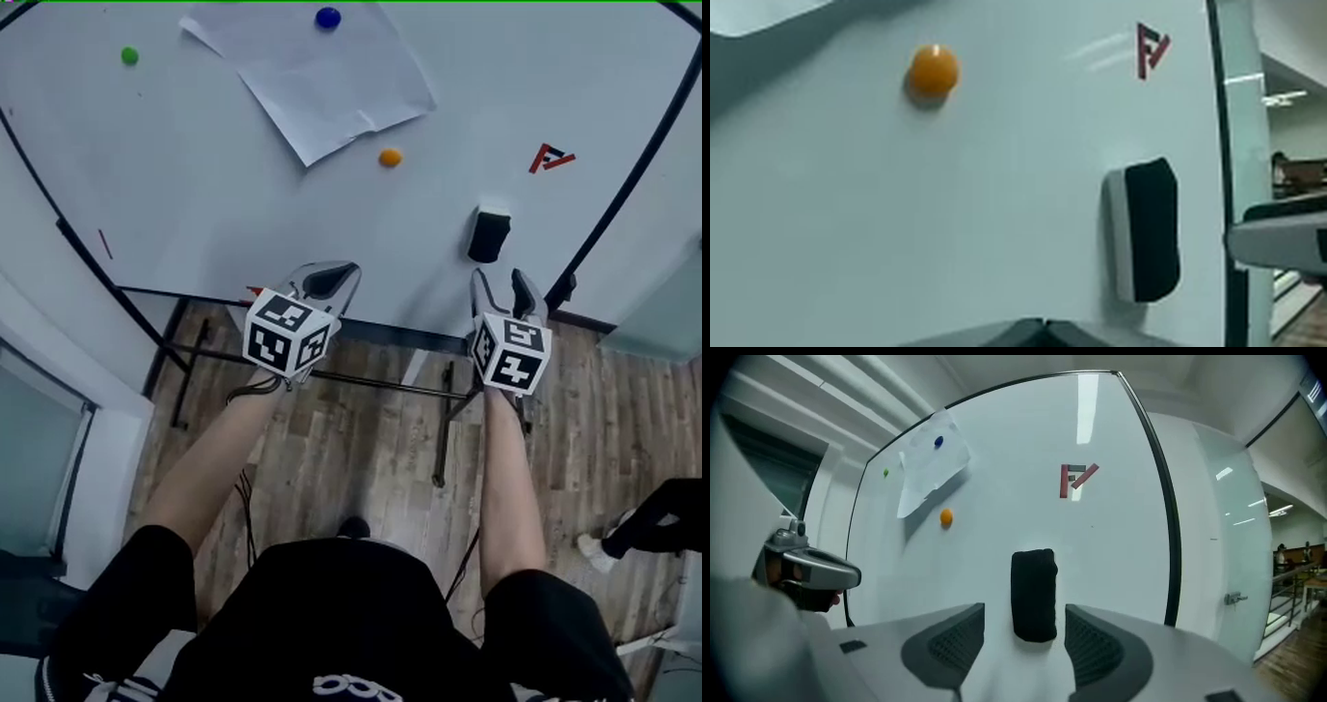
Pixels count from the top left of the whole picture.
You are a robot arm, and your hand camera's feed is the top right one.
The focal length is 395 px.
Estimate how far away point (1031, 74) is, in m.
0.283
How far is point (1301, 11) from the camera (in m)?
2.368
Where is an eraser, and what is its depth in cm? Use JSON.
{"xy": [1141, 229], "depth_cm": 30.0}
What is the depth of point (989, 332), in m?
0.097
